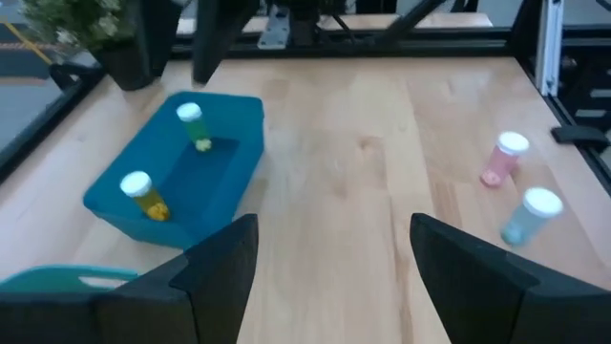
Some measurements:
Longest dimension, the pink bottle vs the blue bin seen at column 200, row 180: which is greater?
The blue bin is the larger one.
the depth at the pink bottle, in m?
About 0.301m from the camera.
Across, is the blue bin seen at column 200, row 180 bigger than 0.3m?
no
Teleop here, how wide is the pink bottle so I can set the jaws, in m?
It's about 0.028m across.
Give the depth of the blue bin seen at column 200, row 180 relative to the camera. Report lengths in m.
Roughly 0.378m.
